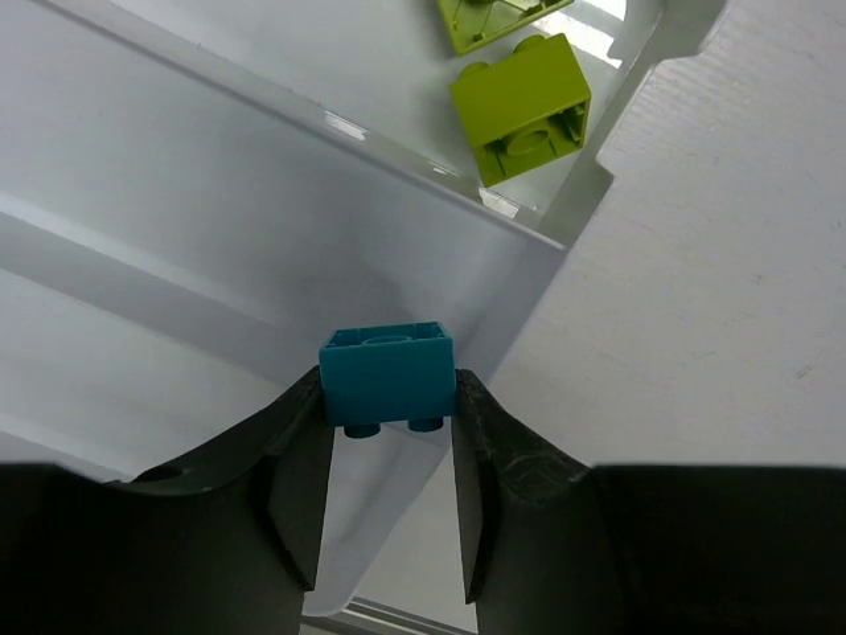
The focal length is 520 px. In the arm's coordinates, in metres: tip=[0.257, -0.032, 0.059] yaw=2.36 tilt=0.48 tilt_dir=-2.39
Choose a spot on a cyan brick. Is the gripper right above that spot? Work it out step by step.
Cyan brick: at (386, 377)
Going straight down, the gripper lands at: (394, 380)
Gap right in the picture ≈ -0.001 m
Gap up in the picture ≈ 0.013 m
Picture right, in the arm's axes = (cos(yaw), sin(yaw)) = (cos(2.36), sin(2.36)) = (-0.710, 0.704)
Picture up, in the arm's axes = (-sin(yaw), cos(yaw)) = (-0.704, -0.710)
Move = gap right × picture right + gap up × picture up = -0.001 × (-0.710, 0.704) + 0.013 × (-0.704, -0.710) = (-0.008, -0.010) m
Goal = tip + move = (0.257, -0.032) + (-0.008, -0.010) = (0.249, -0.042) m
Distance to move = √((-0.008)² + (-0.010)²) = 0.013 m
Lined up (within 0.02 m)? 0.013 < 0.02, so yes
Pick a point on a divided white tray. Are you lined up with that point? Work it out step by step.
Divided white tray: at (160, 173)
Going straight down, the gripper lands at: (394, 380)
Gap right in the picture ≈ -0.080 m
Gap up in the picture ≈ 0.052 m
Picture right, in the arm's axes = (cos(yaw), sin(yaw)) = (cos(2.36), sin(2.36)) = (-0.710, 0.704)
Picture up, in the arm's axes = (-sin(yaw), cos(yaw)) = (-0.704, -0.710)
Move = gap right × picture right + gap up × picture up = -0.080 × (-0.710, 0.704) + 0.052 × (-0.704, -0.710) = (0.020, -0.093) m
Goal = tip + move = (0.257, -0.032) + (0.020, -0.093) = (0.277, -0.125) m
Distance to move = √(0.020² + (-0.093)²) = 0.095 m
Lined up (within 0.02 m)? 0.095 ≥ 0.02, so no
